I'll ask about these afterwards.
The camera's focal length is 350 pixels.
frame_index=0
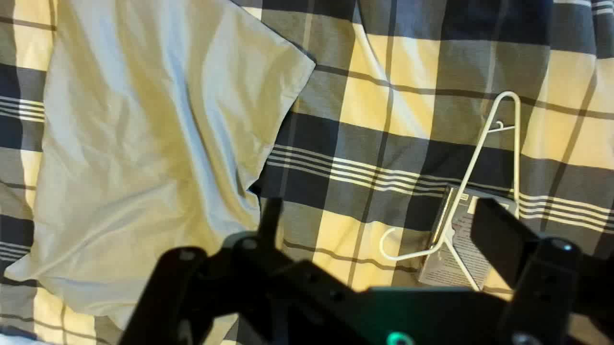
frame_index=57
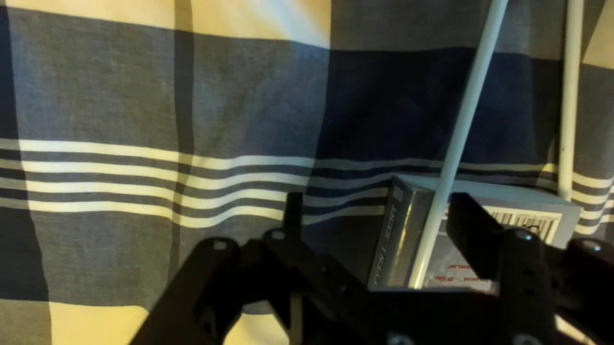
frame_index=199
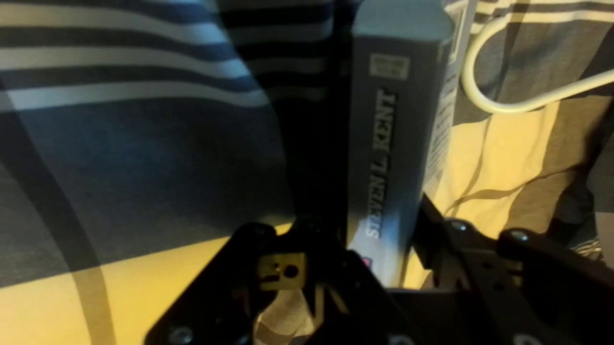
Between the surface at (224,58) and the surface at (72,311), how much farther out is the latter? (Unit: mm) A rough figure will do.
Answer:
22 millimeters.
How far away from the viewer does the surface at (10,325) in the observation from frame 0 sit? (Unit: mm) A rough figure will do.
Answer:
830 millimeters.
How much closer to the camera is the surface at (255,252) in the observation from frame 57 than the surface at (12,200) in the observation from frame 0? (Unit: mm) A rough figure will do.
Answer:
594 millimeters.
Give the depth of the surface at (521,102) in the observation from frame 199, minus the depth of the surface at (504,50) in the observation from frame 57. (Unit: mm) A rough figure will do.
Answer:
73 millimeters.
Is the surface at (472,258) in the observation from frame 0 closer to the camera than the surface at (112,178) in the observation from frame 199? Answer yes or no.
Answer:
No.
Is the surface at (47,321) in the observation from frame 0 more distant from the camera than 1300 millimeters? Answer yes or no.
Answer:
No.
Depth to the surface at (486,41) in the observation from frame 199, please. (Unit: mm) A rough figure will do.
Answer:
202 millimeters.
